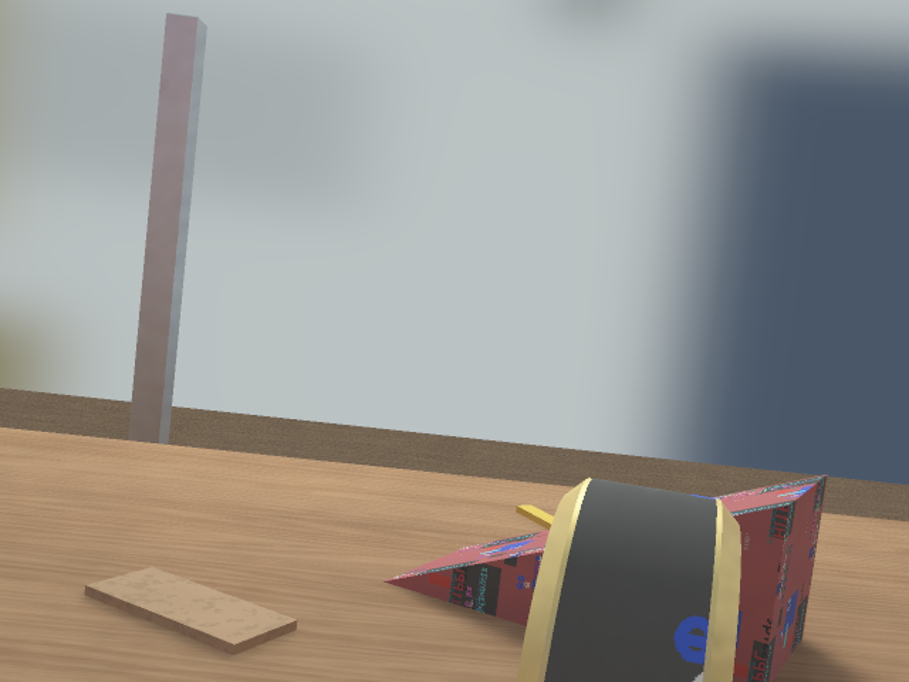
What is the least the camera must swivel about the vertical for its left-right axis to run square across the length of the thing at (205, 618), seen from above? Roughly 59 deg.
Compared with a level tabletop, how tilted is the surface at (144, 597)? Roughly 0 deg.
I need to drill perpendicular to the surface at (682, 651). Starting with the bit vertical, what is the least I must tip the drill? Roughly 52 deg.
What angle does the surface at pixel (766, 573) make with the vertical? Roughly 0 deg.
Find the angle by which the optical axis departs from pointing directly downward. Roughly 85 deg.
